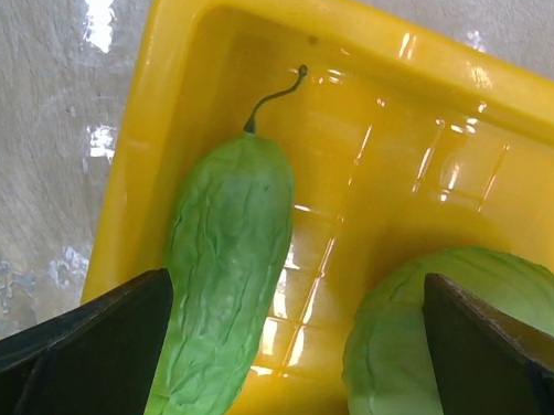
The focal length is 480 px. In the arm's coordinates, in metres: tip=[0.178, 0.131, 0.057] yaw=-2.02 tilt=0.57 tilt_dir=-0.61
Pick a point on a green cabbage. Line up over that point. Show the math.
Green cabbage: at (395, 410)
Spot straight below the gripper: (291, 256)
Gap right in the image ≈ 0.032 m
Gap up in the image ≈ -0.041 m
Image right, in the arm's axes = (cos(yaw), sin(yaw)) = (cos(-2.02), sin(-2.02)) = (-0.434, -0.901)
Image up, in the arm's axes = (-sin(yaw), cos(yaw)) = (0.901, -0.434)
Move = gap right × image right + gap up × image up = 0.032 × (-0.434, -0.901) + (-0.041) × (0.901, -0.434) = (-0.051, -0.011) m
Target = tip + move = (0.178, 0.131) + (-0.051, -0.011) = (0.127, 0.120) m
Distance to move = √((-0.051)² + (-0.011)²) = 0.052 m
Lined up before the move (within 0.02 m)? 0.052 ≥ 0.02, so no
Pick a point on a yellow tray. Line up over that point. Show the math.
Yellow tray: at (450, 151)
Spot straight below the gripper: (291, 256)
Gap right in the image ≈ 0.068 m
Gap up in the image ≈ 0.032 m
Image right, in the arm's axes = (cos(yaw), sin(yaw)) = (cos(-2.02), sin(-2.02)) = (-0.434, -0.901)
Image up, in the arm's axes = (-sin(yaw), cos(yaw)) = (0.901, -0.434)
Move = gap right × image right + gap up × image up = 0.068 × (-0.434, -0.901) + 0.032 × (0.901, -0.434) = (-0.001, -0.075) m
Target = tip + move = (0.178, 0.131) + (-0.001, -0.075) = (0.177, 0.056) m
Distance to move = √((-0.001)² + (-0.075)²) = 0.075 m
Lined up before the move (within 0.02 m)? 0.075 ≥ 0.02, so no
